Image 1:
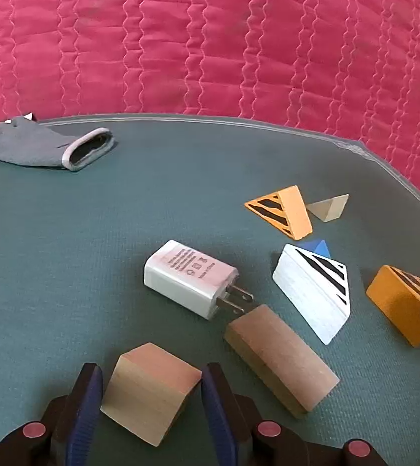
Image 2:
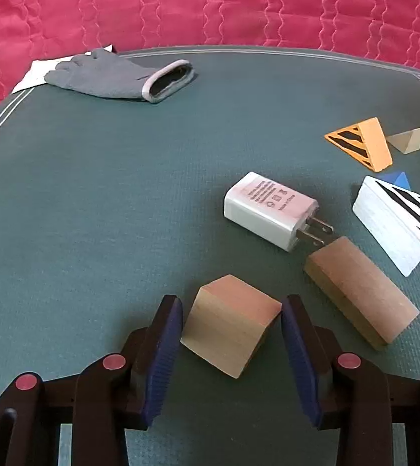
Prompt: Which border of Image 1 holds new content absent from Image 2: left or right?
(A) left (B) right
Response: (B) right

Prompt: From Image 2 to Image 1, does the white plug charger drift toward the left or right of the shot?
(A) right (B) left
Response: (B) left

